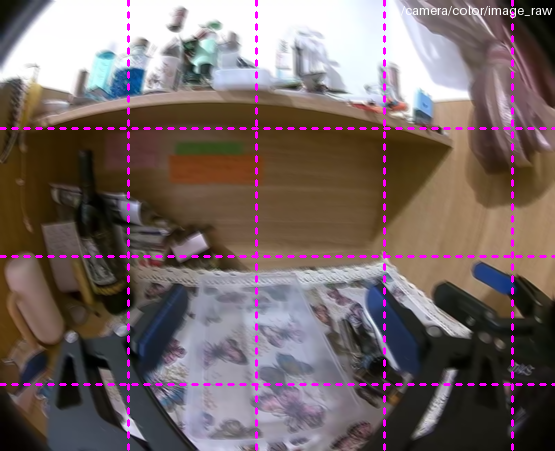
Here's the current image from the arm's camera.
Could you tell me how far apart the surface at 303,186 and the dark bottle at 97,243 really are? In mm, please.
437 millimetres
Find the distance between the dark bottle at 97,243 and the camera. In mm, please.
247 millimetres
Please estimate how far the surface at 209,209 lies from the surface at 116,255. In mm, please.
232 millimetres
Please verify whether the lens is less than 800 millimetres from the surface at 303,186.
yes
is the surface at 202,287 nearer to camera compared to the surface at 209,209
yes
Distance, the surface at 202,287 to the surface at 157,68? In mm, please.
328 millimetres
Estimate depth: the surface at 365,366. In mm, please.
251 millimetres
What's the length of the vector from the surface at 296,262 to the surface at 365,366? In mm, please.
329 millimetres
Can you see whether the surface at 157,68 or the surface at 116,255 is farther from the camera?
the surface at 116,255
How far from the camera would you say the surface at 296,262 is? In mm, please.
547 millimetres
